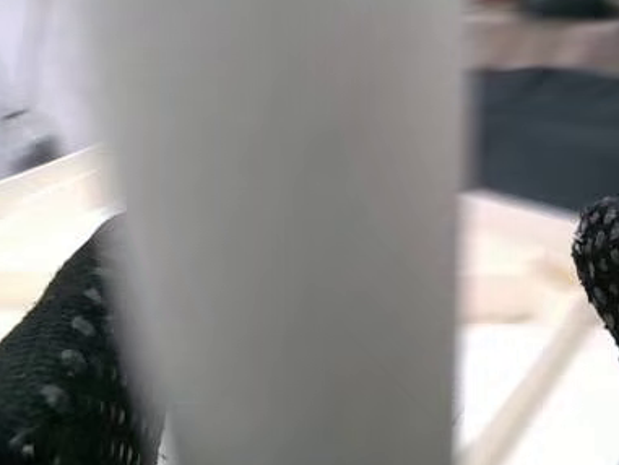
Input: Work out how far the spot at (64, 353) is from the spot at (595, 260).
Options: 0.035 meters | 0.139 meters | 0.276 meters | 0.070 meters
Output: 0.070 meters
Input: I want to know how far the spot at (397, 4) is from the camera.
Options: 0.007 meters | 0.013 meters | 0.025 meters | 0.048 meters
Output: 0.048 meters
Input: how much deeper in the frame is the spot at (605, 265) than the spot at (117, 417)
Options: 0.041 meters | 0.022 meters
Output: 0.022 meters
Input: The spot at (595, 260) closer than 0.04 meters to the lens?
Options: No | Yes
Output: No
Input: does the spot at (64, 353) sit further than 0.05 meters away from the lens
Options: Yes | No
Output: Yes
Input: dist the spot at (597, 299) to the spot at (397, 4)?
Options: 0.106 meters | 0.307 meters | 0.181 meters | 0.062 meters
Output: 0.062 meters
